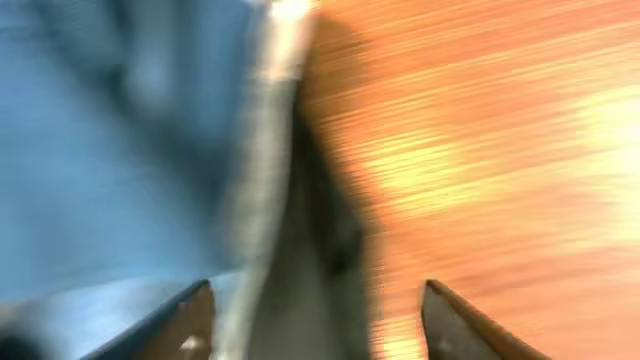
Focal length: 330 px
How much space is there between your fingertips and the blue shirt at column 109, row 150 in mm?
127
